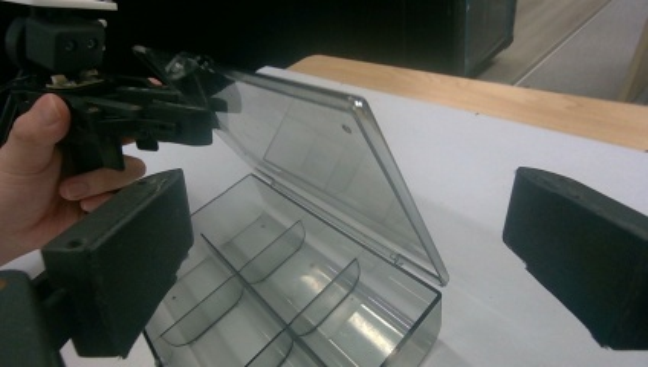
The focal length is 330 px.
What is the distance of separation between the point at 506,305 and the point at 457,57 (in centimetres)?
152.0

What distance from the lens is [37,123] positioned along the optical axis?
0.199 m

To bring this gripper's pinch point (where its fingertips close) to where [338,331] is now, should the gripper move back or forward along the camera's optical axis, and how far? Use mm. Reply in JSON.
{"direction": "forward", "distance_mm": 93}

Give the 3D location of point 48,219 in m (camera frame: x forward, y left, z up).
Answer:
(0.254, 0.212, -0.028)

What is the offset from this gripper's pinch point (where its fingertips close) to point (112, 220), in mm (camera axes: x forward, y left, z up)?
(-46, 51, -1)

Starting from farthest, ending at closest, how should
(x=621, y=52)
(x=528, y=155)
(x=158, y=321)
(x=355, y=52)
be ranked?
(x=621, y=52) → (x=355, y=52) → (x=528, y=155) → (x=158, y=321)

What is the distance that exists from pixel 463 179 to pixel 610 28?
2299mm

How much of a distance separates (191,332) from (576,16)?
2717 millimetres

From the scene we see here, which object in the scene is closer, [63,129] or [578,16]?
[63,129]

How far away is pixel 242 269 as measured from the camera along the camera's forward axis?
23.1 centimetres

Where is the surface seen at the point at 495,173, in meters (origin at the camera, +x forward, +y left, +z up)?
(0.275, -0.143, 0.008)

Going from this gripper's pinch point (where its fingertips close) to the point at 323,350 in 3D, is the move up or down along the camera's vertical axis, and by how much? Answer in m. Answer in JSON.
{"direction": "down", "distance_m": 0.094}

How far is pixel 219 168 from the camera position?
382 millimetres

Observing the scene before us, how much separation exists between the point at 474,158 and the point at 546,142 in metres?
0.061

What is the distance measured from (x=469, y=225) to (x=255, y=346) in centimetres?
17.0

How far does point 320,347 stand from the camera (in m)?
0.200

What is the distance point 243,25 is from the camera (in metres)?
0.873

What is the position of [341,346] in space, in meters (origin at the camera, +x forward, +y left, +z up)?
(0.198, -0.011, -0.098)

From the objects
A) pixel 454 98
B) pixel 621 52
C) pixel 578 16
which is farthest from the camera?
pixel 578 16

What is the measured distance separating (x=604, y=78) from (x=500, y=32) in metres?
0.515

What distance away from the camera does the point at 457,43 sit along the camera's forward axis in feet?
4.736

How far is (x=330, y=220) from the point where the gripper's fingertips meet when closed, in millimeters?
107

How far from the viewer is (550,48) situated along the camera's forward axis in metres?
1.824

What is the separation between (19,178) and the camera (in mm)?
222

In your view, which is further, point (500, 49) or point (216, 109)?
point (500, 49)

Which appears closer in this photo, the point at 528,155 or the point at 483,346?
the point at 483,346

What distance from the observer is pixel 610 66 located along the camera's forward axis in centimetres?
156.0
